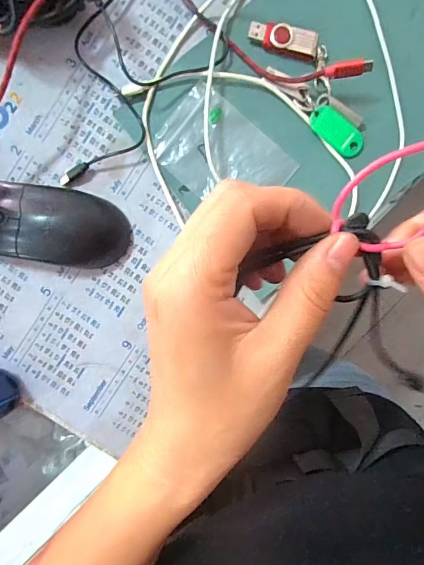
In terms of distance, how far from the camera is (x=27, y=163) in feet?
1.09

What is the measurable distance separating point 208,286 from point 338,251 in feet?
0.16

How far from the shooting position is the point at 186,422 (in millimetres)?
146

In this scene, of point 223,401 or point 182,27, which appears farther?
point 182,27

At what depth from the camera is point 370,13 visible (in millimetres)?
331

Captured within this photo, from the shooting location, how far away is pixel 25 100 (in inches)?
13.04

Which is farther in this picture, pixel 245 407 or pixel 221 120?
pixel 221 120

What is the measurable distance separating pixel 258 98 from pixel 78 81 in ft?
0.46

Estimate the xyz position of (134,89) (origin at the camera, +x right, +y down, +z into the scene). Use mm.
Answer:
(-58, -144, 323)

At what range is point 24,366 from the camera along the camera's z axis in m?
0.33

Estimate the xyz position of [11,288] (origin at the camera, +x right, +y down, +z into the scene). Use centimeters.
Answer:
(-16.1, 0.6, 33.4)

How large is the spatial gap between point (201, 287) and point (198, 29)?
0.909ft

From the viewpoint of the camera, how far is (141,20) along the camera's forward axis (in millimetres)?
333

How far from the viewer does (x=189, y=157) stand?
33.1cm

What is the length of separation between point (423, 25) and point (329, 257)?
0.30 metres

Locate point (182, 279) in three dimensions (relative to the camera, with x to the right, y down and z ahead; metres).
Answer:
(-0.009, -0.001, 0.132)

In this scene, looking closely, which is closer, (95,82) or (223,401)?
(223,401)

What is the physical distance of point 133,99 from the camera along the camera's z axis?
333 millimetres

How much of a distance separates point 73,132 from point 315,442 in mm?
311

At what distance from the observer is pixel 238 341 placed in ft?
0.47
